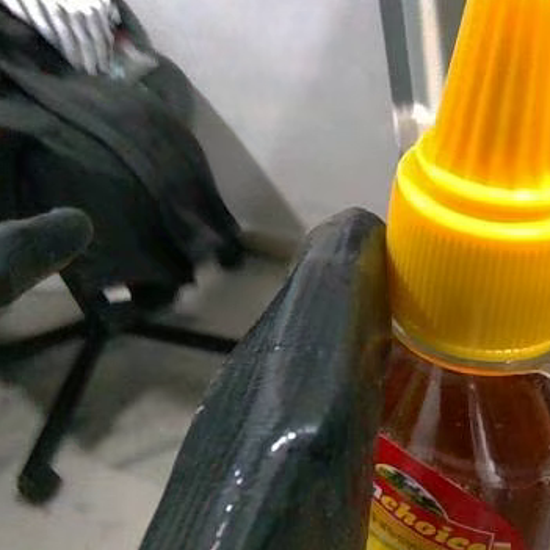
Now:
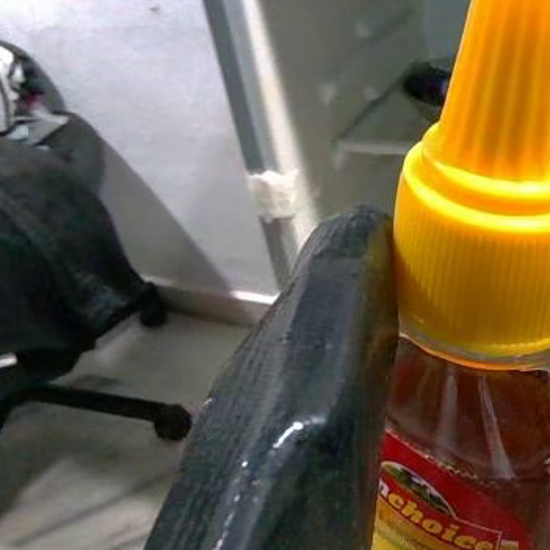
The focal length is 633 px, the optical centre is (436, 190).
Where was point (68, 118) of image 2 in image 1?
[155, 58]
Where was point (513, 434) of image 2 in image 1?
moved
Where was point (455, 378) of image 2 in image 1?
moved
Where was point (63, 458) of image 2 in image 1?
[155, 389]
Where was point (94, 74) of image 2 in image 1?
[183, 14]
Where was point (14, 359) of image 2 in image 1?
[128, 292]
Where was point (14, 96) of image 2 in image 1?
[112, 35]
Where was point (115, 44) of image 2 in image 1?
out of view
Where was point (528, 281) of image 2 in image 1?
moved
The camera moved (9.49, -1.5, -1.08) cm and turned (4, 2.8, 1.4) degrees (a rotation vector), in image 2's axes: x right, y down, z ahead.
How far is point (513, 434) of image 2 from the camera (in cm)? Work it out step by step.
Match in image 1: it moved, so can't triangulate
Depth by eye ≈ 9.0 cm
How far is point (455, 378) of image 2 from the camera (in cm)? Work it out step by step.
Match in image 1: it moved, so can't triangulate
Depth by eye ≈ 8.7 cm
